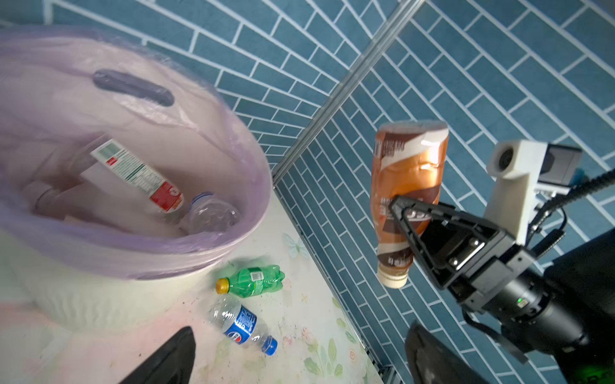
Query: Splitting the image down the middle and listing items per half, on which half's list, right or left, does the brown bottle located at (411, 143) appear?
A. right
B. left
Result: A
Query: In a mirror-image copy of this photo, is the green bottle located at (253, 282) to the left or right of the brown bottle located at (411, 143)?
A. left
B. right
Result: B
Query: At a constant speed, which of the green bottle located at (253, 282) or the brown bottle located at (411, 143) would the camera reach later if heading straight for it?
A. the brown bottle
B. the green bottle
Result: B
Query: Suppose scene points in front of the lens get negative z values. Which object's z is the minimum of the two, the green bottle located at (253, 282) or the brown bottle located at (411, 143)?
A. the brown bottle
B. the green bottle
Result: B
